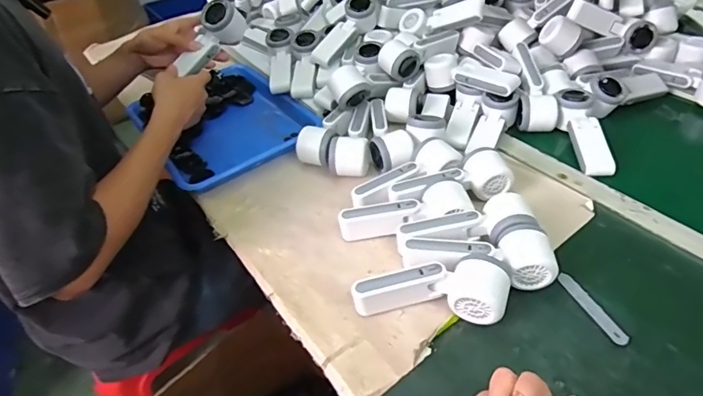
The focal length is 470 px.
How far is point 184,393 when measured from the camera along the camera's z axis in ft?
2.80

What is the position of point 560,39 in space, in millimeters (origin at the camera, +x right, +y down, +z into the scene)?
(366, -278, 796)

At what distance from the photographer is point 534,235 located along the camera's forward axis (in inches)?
20.88

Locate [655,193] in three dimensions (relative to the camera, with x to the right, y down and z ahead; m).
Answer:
(0.563, -0.011, 0.861)

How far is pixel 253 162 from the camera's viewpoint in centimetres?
72.7

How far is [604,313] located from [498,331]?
0.381 ft

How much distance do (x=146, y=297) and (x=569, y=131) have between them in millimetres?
693

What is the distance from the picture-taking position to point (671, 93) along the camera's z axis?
79.7 cm

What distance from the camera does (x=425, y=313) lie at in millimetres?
526

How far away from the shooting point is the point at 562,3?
2.686ft

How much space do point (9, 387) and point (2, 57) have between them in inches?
51.75

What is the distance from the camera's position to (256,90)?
3.015ft

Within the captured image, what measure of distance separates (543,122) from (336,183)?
1.132 ft

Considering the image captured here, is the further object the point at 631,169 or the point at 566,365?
the point at 631,169

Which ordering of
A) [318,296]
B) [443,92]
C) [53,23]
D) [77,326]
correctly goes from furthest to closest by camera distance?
[53,23]
[443,92]
[77,326]
[318,296]

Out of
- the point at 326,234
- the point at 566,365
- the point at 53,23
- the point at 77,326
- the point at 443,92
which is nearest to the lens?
the point at 566,365

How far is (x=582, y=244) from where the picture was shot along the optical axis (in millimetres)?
576

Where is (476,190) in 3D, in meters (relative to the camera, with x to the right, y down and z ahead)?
(0.168, -0.011, 0.623)

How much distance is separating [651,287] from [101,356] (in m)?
0.76

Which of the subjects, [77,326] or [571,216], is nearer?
[571,216]

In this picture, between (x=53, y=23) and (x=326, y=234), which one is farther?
(x=53, y=23)

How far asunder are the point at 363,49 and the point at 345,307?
0.50 metres

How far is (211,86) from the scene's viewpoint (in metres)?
0.89
